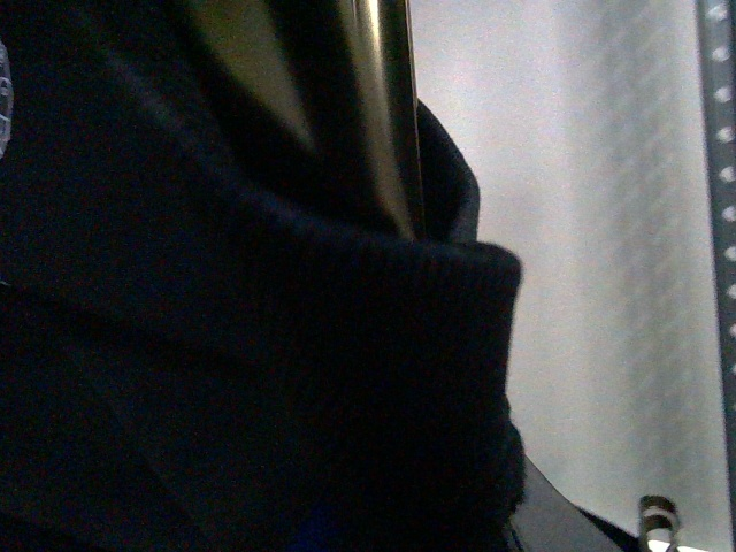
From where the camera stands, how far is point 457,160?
8.7cm

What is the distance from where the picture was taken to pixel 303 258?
0.067 meters

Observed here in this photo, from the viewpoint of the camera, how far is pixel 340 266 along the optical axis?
2.57 inches

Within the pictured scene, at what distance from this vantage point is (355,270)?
65mm

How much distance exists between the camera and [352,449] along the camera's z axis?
0.233 feet

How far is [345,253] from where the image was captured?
6.5 centimetres
